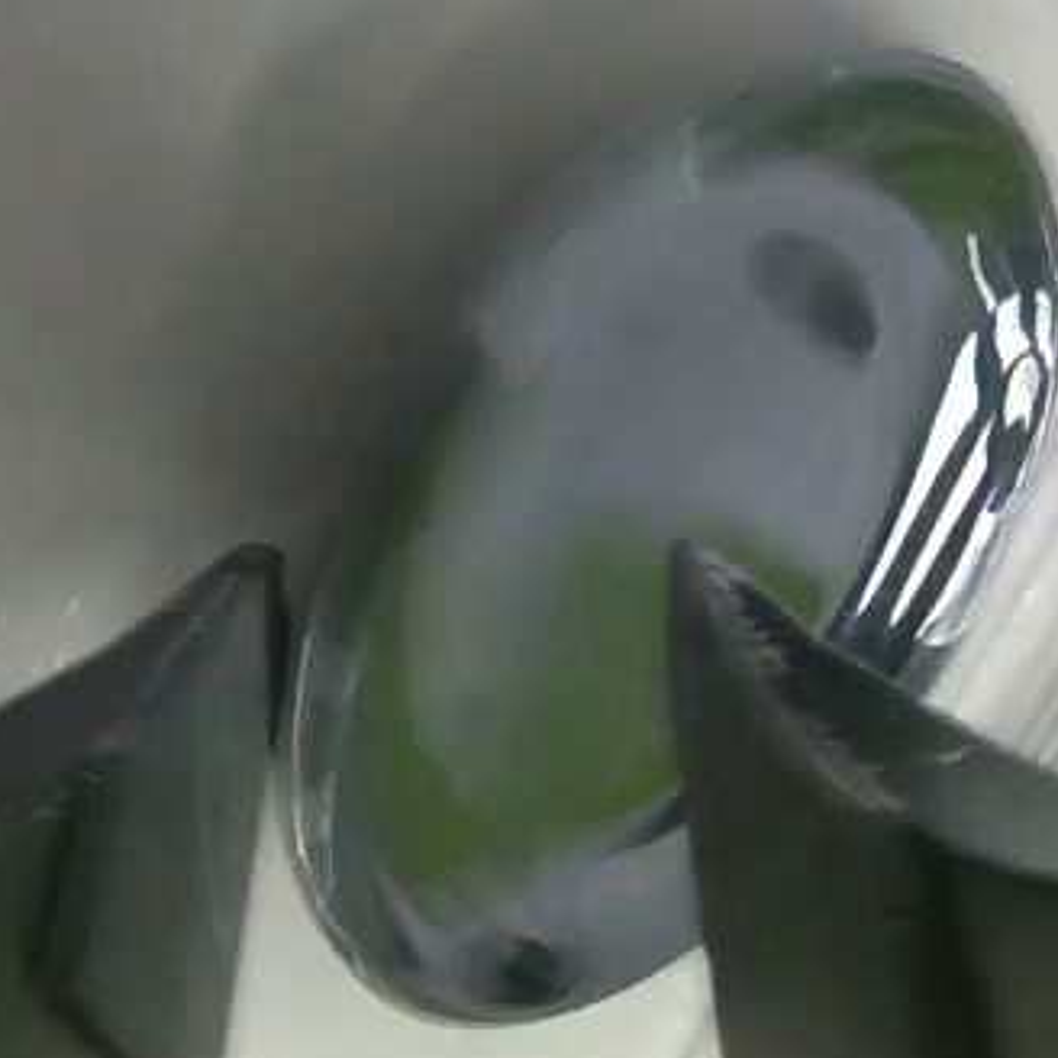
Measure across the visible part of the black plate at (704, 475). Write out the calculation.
True size ≈ 15.4 cm
Edge pixels: (382, 991), (958, 69)
Size in the image = √((958 - 382)² + (991 - 69)²) = 1087 px
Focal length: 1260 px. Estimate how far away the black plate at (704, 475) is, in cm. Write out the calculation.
Distance = focal length × true size / size in the image = 1260 × 15.4 / 1087 = 17.9 cm
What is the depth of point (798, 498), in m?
0.19
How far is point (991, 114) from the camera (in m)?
0.18
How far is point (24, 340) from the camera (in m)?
0.14
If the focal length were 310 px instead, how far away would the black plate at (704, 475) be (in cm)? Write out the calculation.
Distance = focal length × true size / size in the image = 310 × 15.4 / 1087 = 4.4 cm
